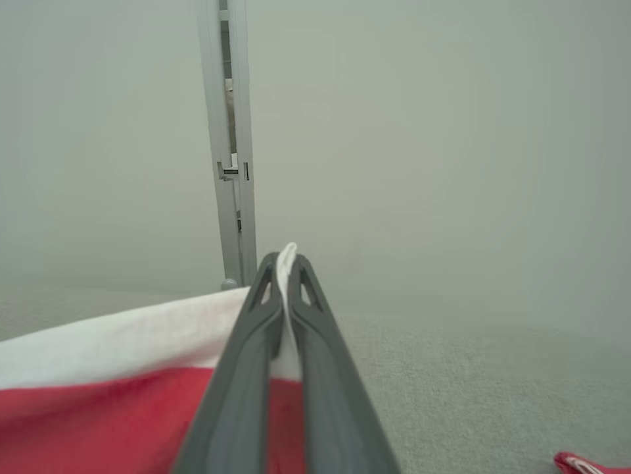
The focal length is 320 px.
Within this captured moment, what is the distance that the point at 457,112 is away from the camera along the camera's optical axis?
577mm

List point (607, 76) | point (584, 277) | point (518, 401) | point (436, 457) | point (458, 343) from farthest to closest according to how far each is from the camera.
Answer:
1. point (584, 277)
2. point (607, 76)
3. point (458, 343)
4. point (518, 401)
5. point (436, 457)

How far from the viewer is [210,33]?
0.531 m

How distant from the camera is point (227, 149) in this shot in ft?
2.014

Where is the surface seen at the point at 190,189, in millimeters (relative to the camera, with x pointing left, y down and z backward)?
(255, -97, -640)

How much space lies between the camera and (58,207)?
2.142 ft

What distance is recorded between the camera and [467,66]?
551 mm

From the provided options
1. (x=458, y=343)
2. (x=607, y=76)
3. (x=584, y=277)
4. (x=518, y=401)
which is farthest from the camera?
(x=584, y=277)

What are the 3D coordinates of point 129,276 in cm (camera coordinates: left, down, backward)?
(43.8, 9.3, -71.7)

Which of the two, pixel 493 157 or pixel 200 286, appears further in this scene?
pixel 200 286

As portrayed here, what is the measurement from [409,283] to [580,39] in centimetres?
49.0

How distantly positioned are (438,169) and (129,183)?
23.92 inches

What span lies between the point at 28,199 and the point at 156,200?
0.313 meters

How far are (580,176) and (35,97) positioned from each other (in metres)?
1.032

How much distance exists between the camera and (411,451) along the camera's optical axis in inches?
9.70

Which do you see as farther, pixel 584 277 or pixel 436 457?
pixel 584 277

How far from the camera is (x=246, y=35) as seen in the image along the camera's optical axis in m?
0.535

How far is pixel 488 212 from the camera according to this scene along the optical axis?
63.9 centimetres

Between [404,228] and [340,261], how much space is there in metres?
0.140

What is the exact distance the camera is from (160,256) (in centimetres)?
69.7

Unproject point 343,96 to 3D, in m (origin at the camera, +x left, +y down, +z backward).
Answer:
(-0.048, -0.244, -0.571)

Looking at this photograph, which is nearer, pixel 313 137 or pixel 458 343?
pixel 458 343

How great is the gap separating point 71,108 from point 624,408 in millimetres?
893
